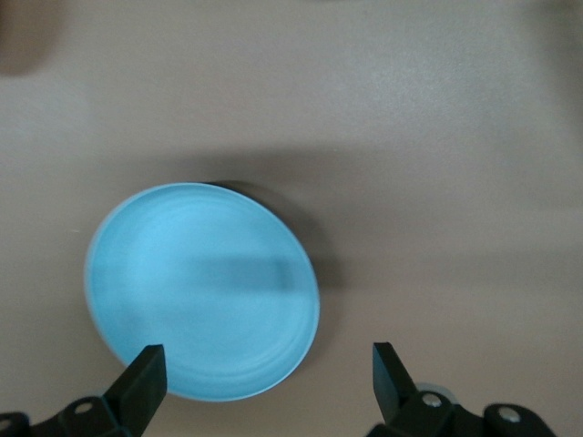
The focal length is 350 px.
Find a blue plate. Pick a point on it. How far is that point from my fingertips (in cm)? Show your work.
Where the fingertips would meet: at (270, 348), depth ≈ 16.4 cm
Blue plate: at (200, 291), depth ≈ 31.7 cm
Forward = object depth - fingertip depth = 31.7 - 16.4 = 15.3 cm
Right of the fingertips ≈ -7.3 cm
Down from the fingertips ≈ 0.5 cm
Total distance = √(forward² + right² + down²) = √(15.3² + (-7.3)² + 0.5²) = 17.0 cm
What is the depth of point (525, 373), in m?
0.30
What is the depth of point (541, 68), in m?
0.24
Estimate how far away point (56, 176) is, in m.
0.31
